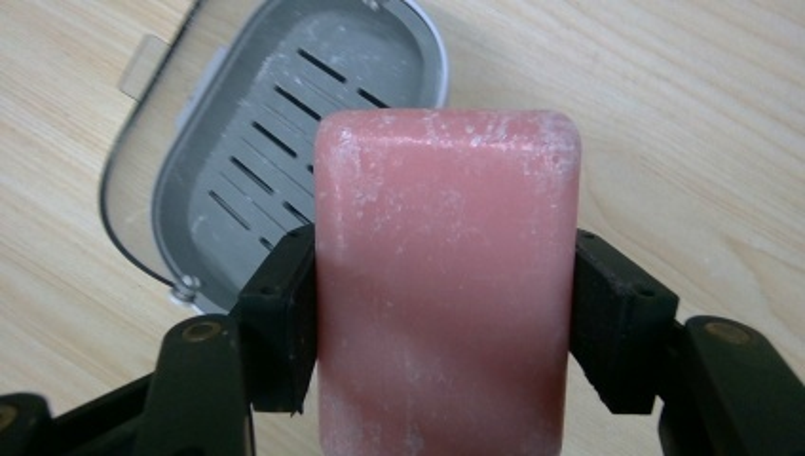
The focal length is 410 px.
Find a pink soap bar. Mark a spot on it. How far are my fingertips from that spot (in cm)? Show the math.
Where the fingertips would meet: pixel (434, 251), depth ≈ 11.2 cm
Pink soap bar: pixel (449, 185), depth ≈ 7.4 cm
Ahead = object depth - fingertip depth = 7.4 - 11.2 = -3.8 cm
Right of the fingertips ≈ 0.0 cm
Down from the fingertips ≈ -1.4 cm
Distance = √(ahead² + right² + down²) = √((-3.8)² + 0.0² + (-1.4)²) = 4.0 cm
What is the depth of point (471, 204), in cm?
7.4
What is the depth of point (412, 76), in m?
0.140
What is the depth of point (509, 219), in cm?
7.4
